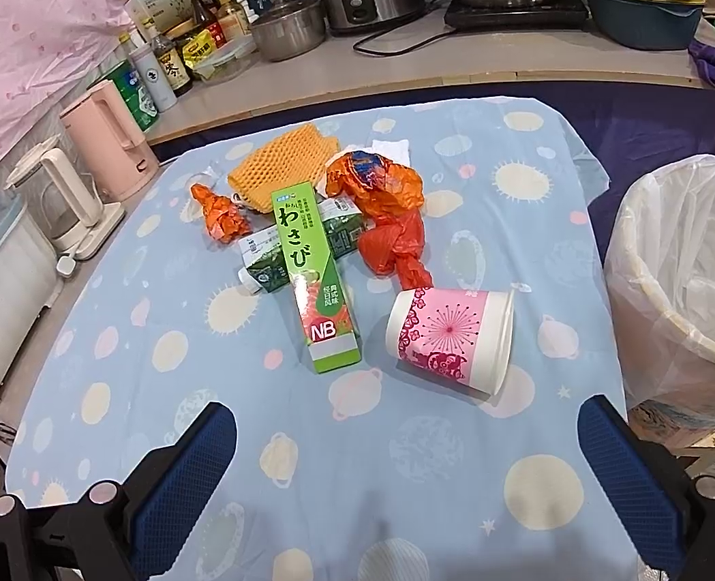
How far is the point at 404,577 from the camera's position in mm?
222

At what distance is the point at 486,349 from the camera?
262 mm

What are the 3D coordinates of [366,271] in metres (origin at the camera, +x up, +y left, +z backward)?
(0.018, -0.008, -0.399)

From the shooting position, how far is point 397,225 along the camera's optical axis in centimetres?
36.7

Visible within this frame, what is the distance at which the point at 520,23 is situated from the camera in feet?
2.063

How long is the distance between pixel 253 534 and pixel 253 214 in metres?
0.377

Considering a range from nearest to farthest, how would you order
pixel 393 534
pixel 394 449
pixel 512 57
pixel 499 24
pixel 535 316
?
pixel 393 534 < pixel 394 449 < pixel 535 316 < pixel 512 57 < pixel 499 24

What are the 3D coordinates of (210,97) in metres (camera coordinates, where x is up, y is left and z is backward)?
(0.452, 0.361, -0.881)

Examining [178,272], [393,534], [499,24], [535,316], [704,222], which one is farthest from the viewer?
[499,24]

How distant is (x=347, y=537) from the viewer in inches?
9.84

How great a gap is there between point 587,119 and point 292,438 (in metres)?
0.701

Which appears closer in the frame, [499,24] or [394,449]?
[394,449]

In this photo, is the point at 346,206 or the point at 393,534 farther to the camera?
the point at 346,206

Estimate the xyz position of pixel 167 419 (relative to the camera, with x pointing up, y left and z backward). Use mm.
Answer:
(-121, 182, -356)

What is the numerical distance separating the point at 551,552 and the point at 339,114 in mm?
642

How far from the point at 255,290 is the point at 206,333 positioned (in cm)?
6.9

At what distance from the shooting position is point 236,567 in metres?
0.251

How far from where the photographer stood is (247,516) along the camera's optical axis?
276 mm

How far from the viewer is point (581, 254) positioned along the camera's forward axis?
34.2 cm

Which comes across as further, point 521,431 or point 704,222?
point 704,222

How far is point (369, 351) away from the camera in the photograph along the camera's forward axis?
34.2cm

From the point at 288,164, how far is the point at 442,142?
194mm

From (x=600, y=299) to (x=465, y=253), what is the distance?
131 millimetres
